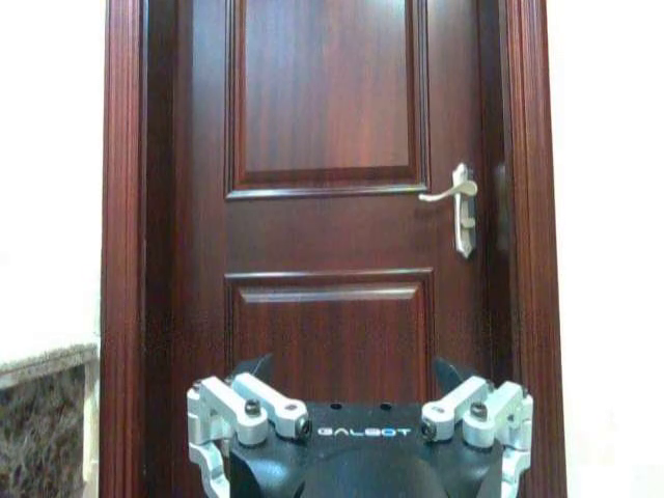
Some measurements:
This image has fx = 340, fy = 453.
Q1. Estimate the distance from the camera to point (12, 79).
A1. about 65 centimetres

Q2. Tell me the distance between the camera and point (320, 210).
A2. about 71 centimetres

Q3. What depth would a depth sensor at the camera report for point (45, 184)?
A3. about 63 centimetres

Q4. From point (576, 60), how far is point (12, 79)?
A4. about 108 centimetres

